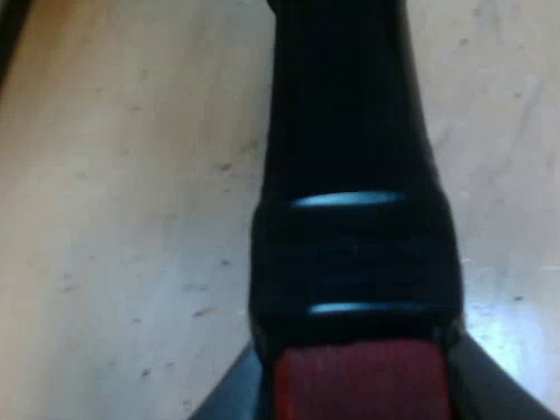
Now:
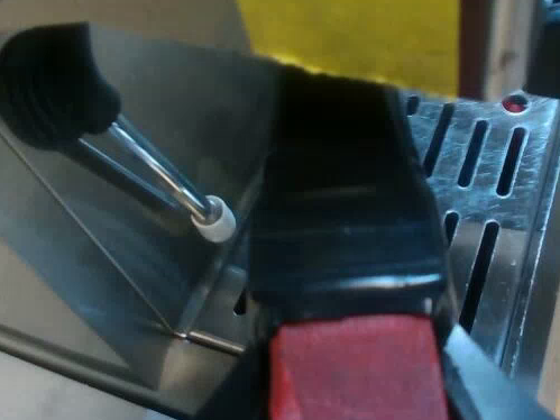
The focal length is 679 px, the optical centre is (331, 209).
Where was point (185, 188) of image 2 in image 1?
out of view
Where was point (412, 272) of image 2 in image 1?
moved
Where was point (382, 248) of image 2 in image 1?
moved
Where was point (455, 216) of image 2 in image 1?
out of view
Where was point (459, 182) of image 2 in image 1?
out of view
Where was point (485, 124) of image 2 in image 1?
out of view
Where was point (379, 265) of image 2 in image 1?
moved
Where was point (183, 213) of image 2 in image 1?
out of view
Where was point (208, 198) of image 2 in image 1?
out of view
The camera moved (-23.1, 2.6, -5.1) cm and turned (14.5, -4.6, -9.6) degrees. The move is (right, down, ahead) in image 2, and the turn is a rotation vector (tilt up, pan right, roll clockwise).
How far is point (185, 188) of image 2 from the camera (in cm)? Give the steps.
Match in image 1: out of view, so can't triangulate
Depth ≈ 22.2 cm
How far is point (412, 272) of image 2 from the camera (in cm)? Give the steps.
Match in image 1: it moved, so can't triangulate
Depth ≈ 8.7 cm
